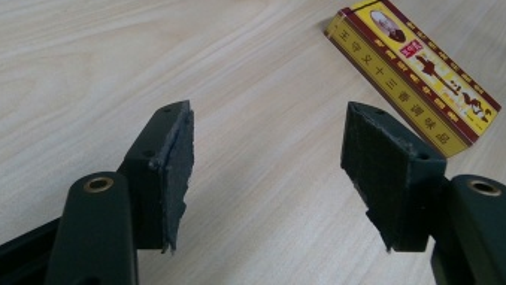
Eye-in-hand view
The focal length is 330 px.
<question>The red-and-yellow box — real length in cm?</question>
<answer>Looks like 11.7 cm.</answer>
<question>If I'm looking through this camera, how far away is the red-and-yellow box in cm?</question>
<answer>Maybe 20.6 cm.</answer>
